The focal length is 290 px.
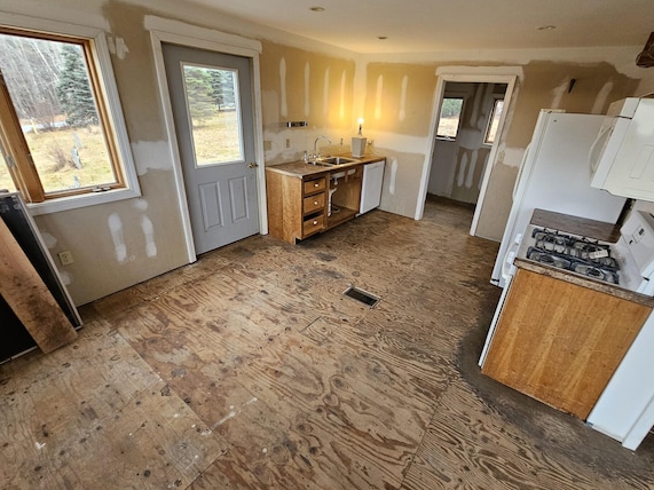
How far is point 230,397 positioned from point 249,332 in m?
0.54

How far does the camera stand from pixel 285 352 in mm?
2110

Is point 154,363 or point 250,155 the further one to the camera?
point 250,155

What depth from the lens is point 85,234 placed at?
7.86 ft

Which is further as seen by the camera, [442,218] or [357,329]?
[442,218]

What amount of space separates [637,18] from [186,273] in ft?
14.0

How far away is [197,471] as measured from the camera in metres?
1.46

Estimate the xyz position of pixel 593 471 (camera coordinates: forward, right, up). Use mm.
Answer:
(1446, 1364, -1147)

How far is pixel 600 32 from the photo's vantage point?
2275mm

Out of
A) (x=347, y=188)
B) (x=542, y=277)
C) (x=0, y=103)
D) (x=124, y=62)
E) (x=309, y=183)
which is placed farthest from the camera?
(x=347, y=188)

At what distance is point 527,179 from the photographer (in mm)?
2441

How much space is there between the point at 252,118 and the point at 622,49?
12.6ft

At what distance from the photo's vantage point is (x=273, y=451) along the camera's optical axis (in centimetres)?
154

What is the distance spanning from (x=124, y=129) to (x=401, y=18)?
97.0 inches

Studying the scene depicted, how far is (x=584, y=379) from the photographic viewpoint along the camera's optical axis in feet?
5.25

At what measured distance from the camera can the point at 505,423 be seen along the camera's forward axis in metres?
1.67

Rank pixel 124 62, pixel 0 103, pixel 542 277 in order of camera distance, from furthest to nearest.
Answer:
pixel 124 62, pixel 0 103, pixel 542 277

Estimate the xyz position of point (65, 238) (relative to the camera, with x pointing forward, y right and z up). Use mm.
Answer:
(2310, -1978, 58)

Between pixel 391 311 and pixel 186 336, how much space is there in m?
1.64

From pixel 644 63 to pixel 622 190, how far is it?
2.26m

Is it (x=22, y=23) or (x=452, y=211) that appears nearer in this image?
(x=22, y=23)

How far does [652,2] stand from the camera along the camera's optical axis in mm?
1614

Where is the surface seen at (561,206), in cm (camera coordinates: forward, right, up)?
(239, 204, 34)
